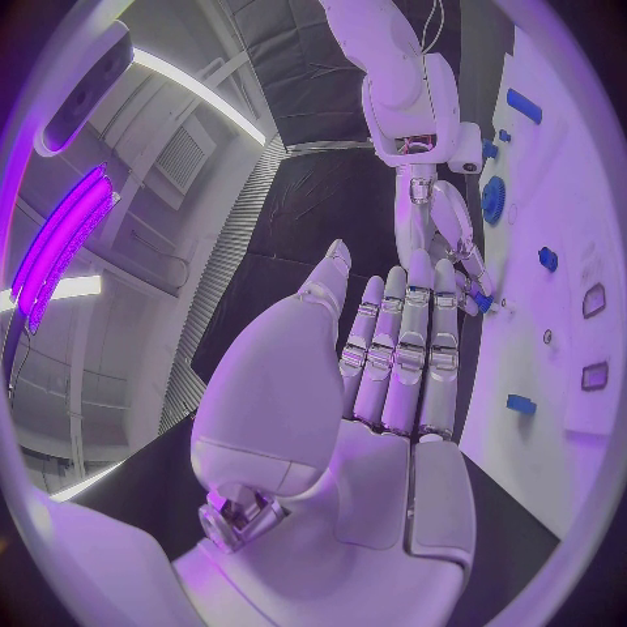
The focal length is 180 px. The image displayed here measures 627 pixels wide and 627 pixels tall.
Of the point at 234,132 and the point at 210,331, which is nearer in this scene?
the point at 210,331

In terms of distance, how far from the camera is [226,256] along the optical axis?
3.988 ft

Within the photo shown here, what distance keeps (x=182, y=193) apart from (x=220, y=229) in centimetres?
58.4

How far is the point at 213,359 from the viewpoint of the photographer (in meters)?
0.955

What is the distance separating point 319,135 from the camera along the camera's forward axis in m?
1.041

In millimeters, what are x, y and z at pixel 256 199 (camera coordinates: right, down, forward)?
(-477, -754, 1254)

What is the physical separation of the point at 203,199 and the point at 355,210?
156.6 centimetres

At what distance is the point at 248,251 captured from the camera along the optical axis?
43.46 inches

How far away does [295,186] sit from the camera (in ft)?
3.571

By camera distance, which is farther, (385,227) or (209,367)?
(209,367)

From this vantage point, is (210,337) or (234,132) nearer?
(210,337)

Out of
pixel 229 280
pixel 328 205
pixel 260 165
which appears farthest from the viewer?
pixel 260 165

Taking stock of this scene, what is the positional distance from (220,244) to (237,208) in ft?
1.002

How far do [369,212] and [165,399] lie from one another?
182.1cm

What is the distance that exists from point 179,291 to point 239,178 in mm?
1092

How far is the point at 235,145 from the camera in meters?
1.600

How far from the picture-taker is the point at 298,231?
3.185ft

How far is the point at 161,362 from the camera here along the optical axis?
3.814 feet

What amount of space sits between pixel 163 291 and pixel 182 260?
0.953 feet

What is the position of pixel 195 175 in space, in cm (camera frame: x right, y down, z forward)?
(-127.1, -118.9, 138.4)

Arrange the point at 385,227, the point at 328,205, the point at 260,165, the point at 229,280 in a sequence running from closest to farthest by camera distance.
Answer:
the point at 385,227 < the point at 328,205 < the point at 229,280 < the point at 260,165

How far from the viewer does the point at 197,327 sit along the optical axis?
1.145 m

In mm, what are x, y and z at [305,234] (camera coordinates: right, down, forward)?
(-64, -369, 947)
